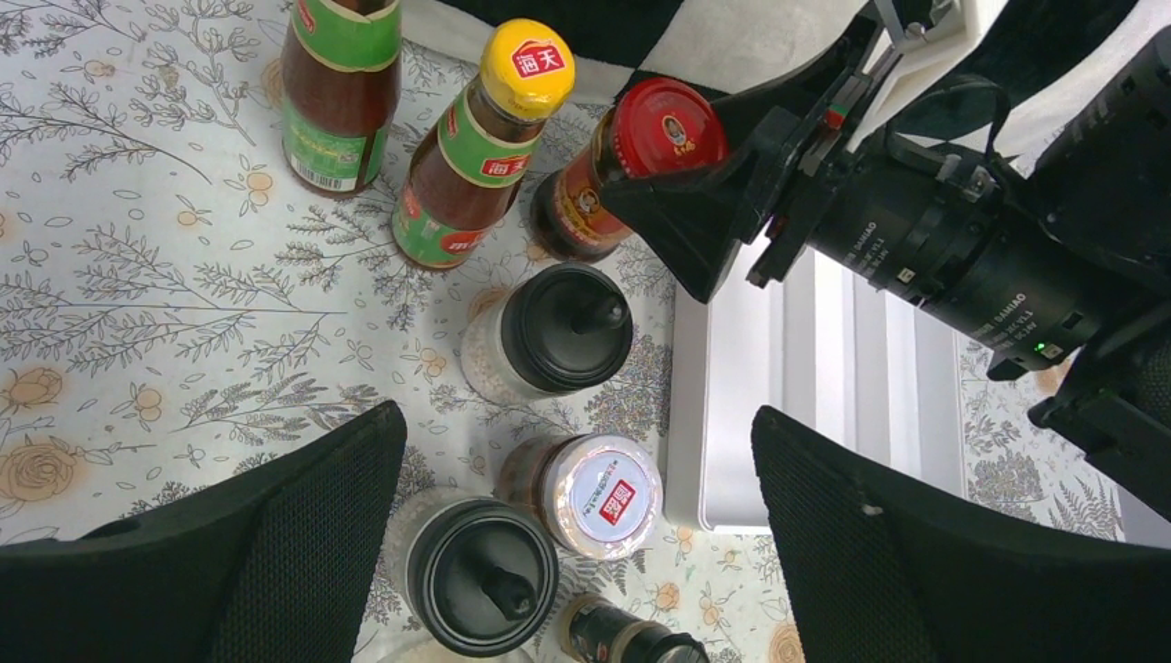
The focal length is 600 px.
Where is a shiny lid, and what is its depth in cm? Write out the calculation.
Location: (526, 62)
Endpoints: (487, 43), (567, 96)
Span in the image = sqrt((567 - 487)^2 + (96 - 43)^2) = 96 px
Actual span: about 3.1 cm
Distance = focal length * actual span / span in the image = 600 * 3.1 / 96 = 19.4 cm
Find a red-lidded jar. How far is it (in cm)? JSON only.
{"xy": [660, 131], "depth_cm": 29.0}
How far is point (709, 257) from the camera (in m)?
0.27
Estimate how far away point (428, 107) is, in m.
0.39
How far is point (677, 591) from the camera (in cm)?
40.5
